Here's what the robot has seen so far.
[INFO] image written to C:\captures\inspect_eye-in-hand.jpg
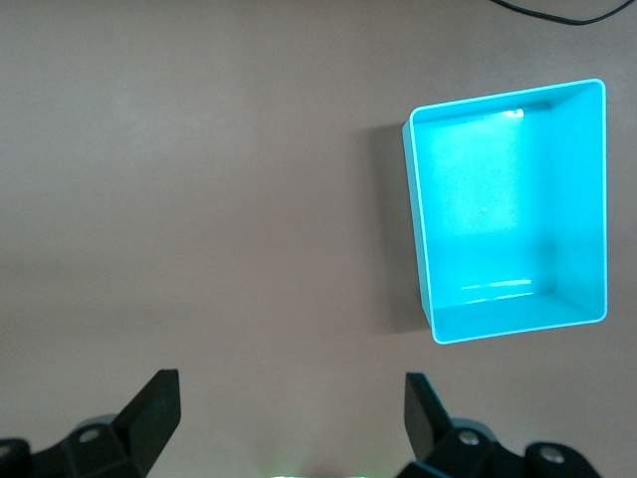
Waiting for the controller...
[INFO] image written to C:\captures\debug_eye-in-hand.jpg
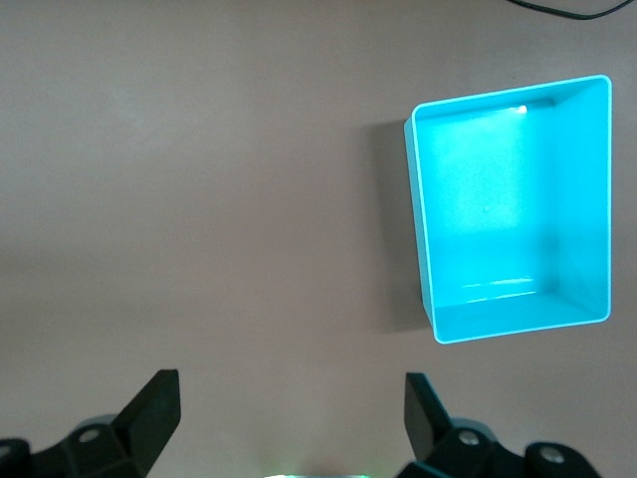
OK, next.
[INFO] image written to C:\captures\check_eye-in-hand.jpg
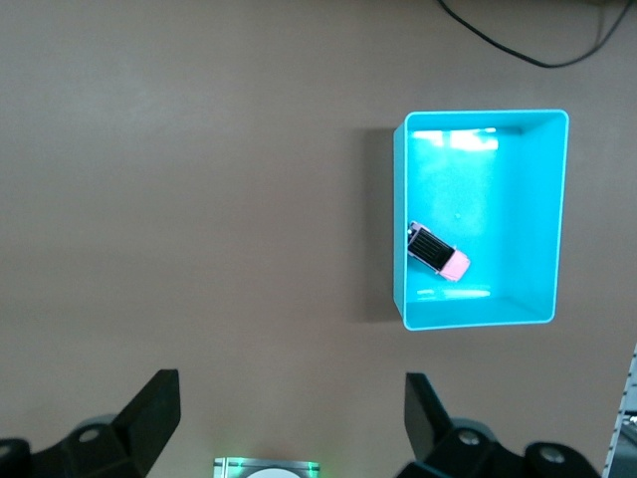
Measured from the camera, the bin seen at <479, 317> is 609 millimetres away.
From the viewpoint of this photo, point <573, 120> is 650 millimetres away.
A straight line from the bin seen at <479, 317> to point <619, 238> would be 322 millimetres long.
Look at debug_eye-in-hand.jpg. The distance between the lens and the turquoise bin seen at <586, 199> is 515 millimetres.
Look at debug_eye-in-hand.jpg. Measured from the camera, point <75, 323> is 638 millimetres away.
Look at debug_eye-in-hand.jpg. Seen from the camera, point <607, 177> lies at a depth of 473 millimetres.
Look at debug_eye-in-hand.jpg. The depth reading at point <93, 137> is 576 millimetres.
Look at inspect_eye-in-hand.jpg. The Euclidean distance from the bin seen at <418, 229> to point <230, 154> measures 301 millimetres.
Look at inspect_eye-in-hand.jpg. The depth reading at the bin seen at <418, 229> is 543 millimetres.
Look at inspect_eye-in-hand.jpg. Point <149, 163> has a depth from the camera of 590 millimetres.
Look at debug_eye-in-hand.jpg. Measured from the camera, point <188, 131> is 572 millimetres away.
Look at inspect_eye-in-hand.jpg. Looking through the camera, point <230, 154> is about 585 millimetres away.
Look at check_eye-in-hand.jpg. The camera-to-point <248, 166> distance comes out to 627 millimetres.
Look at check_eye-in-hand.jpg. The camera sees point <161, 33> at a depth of 589 millimetres.
